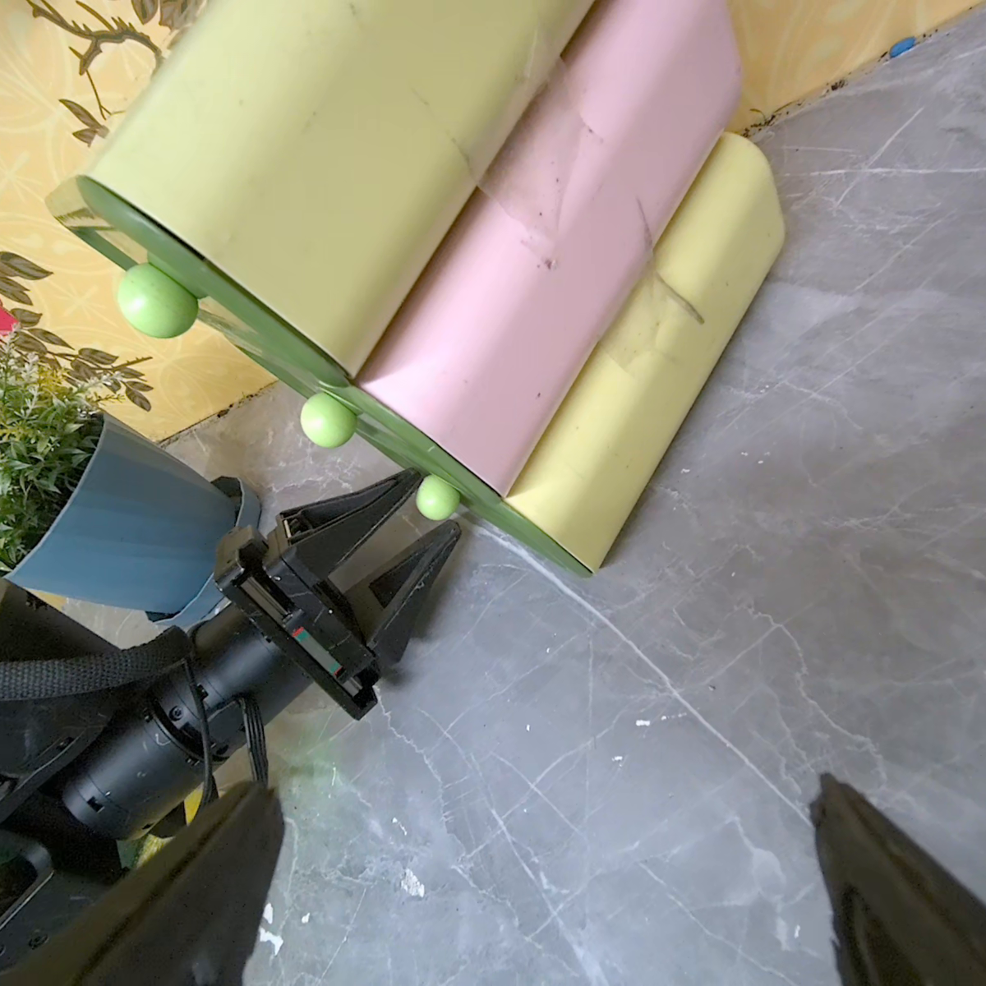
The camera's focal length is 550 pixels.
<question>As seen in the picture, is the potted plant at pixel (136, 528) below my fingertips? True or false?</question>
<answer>False.</answer>
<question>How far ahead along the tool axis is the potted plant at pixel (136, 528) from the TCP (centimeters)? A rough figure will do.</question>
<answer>Approx. 30 cm.</answer>
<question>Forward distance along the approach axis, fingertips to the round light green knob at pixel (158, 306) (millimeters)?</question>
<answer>Estimated 137 mm.</answer>
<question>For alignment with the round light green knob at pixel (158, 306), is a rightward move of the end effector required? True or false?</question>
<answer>false</answer>
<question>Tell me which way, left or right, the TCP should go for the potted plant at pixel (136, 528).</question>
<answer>Pretty sure it's left.</answer>
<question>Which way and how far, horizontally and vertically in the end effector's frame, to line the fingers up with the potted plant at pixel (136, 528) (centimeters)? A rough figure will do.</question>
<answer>To line the gripper up with the potted plant at pixel (136, 528) in its own frame, it should move 30 cm to the left and 12 cm down.</answer>
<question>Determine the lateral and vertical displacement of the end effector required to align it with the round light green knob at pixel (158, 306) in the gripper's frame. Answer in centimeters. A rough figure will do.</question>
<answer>It's 13 cm to the left and 6 cm up in the gripper's frame.</answer>
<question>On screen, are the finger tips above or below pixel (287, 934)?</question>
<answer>In the frame, the finger tips are above pixel (287, 934).</answer>
